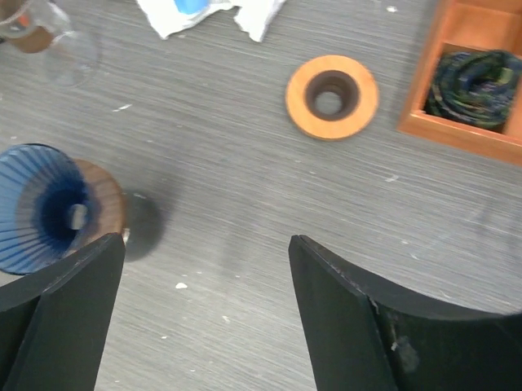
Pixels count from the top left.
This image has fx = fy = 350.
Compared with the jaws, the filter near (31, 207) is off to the left.
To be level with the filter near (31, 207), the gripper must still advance 10.4 cm.
